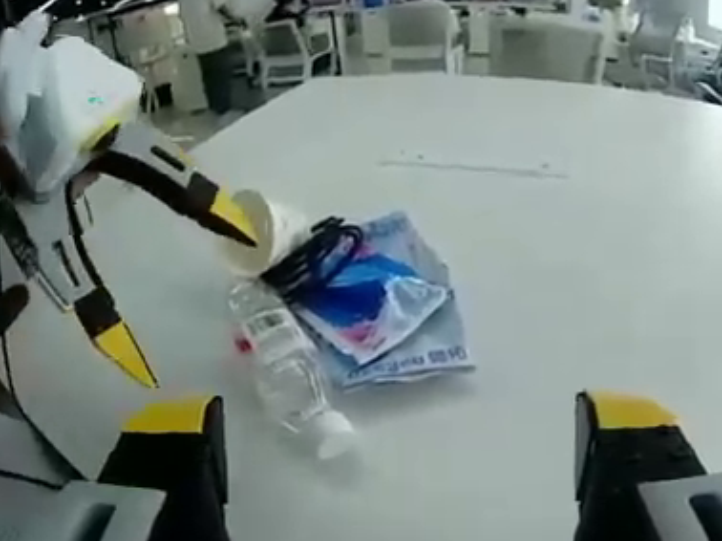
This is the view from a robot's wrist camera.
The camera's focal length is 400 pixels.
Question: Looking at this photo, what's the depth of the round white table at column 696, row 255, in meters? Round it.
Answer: Close to 0.34 m.

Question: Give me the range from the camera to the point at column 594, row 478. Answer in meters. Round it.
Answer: 0.07 m, roughly.

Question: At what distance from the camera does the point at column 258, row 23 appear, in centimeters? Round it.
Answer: Around 261 cm.

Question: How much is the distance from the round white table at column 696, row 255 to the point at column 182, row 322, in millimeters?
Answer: approx 568 mm

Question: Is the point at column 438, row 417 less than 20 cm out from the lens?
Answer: No.

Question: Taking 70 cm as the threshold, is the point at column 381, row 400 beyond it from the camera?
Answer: No.

